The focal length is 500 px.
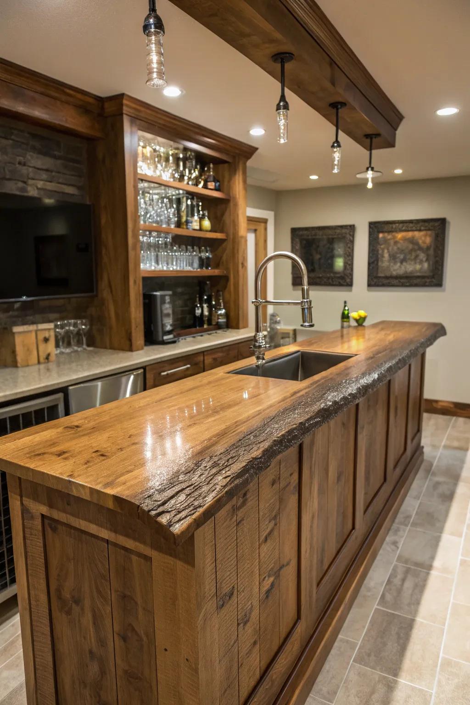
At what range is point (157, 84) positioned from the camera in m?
1.41

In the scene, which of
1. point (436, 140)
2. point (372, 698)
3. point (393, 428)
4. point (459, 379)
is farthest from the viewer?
point (459, 379)

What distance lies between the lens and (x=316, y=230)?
5957mm

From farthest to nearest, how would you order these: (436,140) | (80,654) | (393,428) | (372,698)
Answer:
(436,140) → (393,428) → (372,698) → (80,654)

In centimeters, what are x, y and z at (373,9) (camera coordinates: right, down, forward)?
(55, -136, 198)

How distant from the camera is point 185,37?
86.0 inches

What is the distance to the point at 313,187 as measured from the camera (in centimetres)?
596

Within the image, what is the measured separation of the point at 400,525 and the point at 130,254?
239 centimetres

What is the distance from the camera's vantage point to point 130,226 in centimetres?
320

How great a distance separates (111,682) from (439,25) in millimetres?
2660

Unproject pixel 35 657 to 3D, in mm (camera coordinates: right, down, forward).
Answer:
(-570, 870, 1426)

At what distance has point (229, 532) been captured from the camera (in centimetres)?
127

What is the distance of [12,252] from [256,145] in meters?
2.25

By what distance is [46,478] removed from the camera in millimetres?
1156

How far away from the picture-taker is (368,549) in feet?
8.31

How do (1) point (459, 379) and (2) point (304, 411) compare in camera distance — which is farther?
(1) point (459, 379)

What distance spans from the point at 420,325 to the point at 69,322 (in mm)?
2586

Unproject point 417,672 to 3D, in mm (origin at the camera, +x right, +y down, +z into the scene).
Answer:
(707, 1241, 1938)

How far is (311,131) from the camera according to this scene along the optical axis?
3.58 meters

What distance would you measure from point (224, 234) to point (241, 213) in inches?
9.6

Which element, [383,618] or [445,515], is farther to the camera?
[445,515]

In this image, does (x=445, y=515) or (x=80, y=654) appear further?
(x=445, y=515)

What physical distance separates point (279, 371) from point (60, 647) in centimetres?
164
